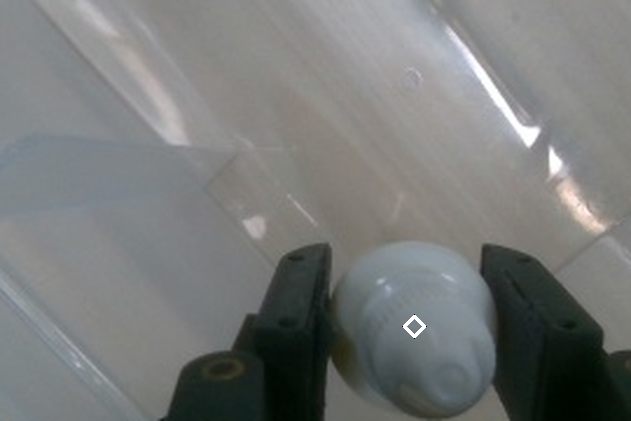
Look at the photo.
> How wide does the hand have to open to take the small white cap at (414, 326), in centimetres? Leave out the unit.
2.7
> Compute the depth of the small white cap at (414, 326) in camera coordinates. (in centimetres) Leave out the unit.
7.6
